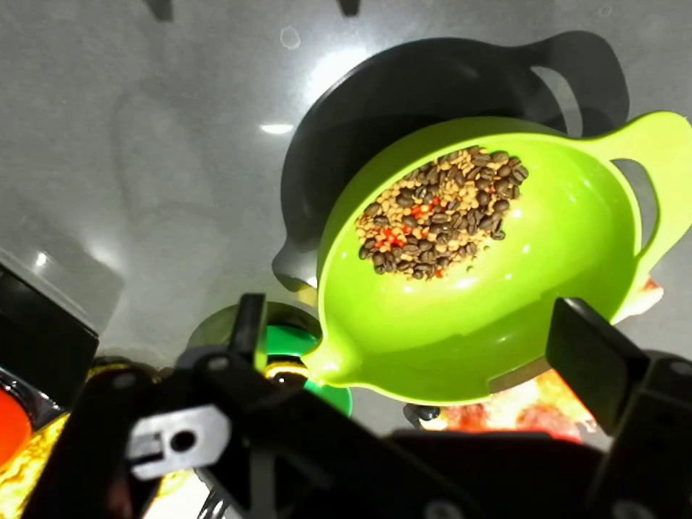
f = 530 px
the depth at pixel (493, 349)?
Its depth is about 38.4 cm.
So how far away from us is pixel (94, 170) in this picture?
Pixel (94, 170) sits about 33.0 cm away.
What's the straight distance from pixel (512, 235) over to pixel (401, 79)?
Best guess: 13.7 cm.
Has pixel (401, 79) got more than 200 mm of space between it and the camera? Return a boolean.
True
